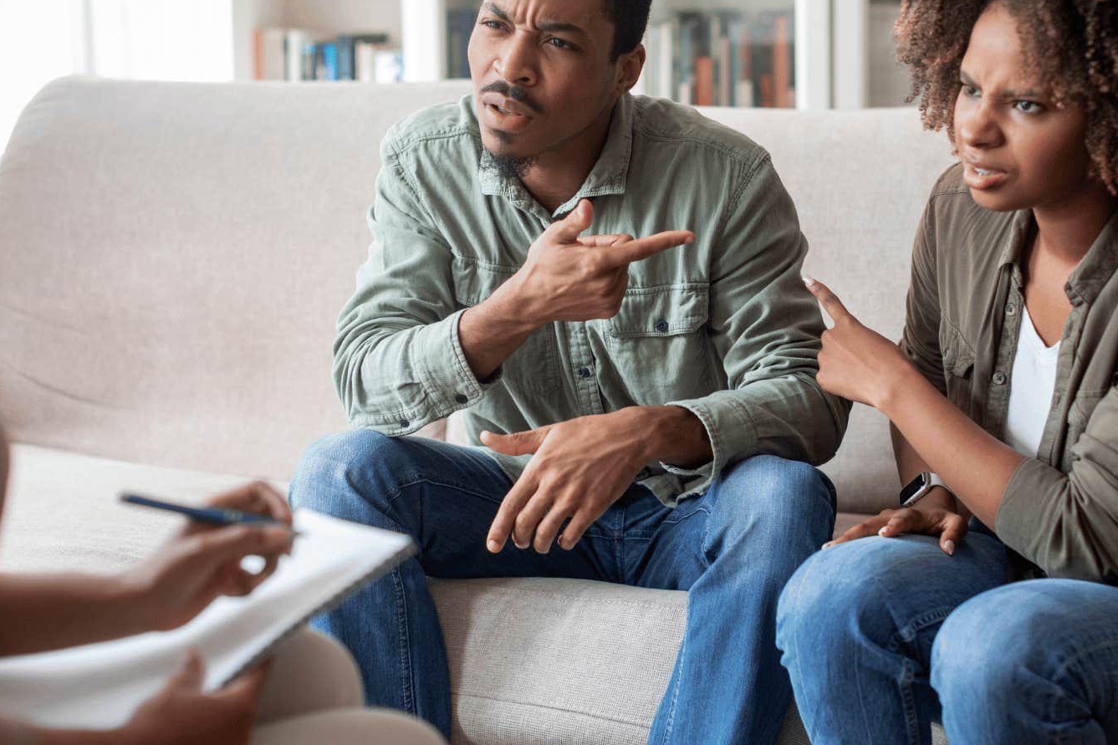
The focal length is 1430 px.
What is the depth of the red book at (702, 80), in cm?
306.8
